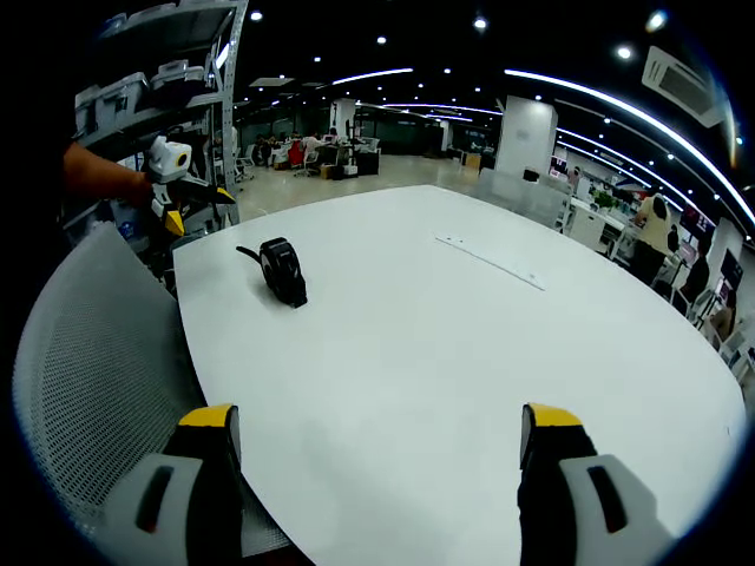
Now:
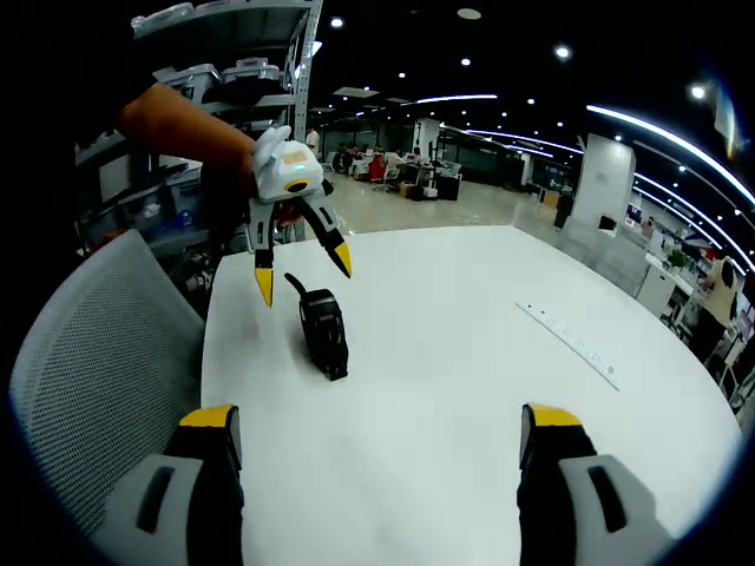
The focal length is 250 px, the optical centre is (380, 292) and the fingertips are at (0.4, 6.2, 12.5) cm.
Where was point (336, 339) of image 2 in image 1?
[294, 271]
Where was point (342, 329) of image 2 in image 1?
[298, 264]
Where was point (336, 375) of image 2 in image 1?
[299, 303]
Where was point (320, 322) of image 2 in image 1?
[280, 258]
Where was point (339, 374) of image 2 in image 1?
[301, 301]
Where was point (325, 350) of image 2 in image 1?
[285, 283]
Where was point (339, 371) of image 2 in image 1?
[301, 298]
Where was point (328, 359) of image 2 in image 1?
[289, 290]
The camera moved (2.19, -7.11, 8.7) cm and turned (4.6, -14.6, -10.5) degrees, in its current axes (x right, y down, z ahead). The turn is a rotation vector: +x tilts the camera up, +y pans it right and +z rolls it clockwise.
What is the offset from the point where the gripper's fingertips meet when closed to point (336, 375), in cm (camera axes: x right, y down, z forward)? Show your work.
Match in image 1: (299, 303)
Lens distortion: too large to triangulate
Depth ~ 29.0 cm
Right of the camera ~ -5.4 cm
Down from the camera ~ 10.2 cm
Offset = (right, down, depth) - fingertips = (-5.4, 10.2, 29.0) - (0.4, 6.2, 12.5) = (-5.8, 4.0, 16.5) cm
Is that point where the fingertips would close? no
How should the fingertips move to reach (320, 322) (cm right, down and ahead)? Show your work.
Match in image 1: (280, 258)
Lens distortion: too large to triangulate
Depth ~ 28.3 cm
Right of the camera ~ -7.1 cm
Down from the camera ~ 3.5 cm
Offset = (right, down, depth) - fingertips = (-7.1, 3.5, 28.3) - (0.4, 6.2, 12.5) = (-7.5, -2.7, 15.8) cm
Is that point where the fingertips would close? no
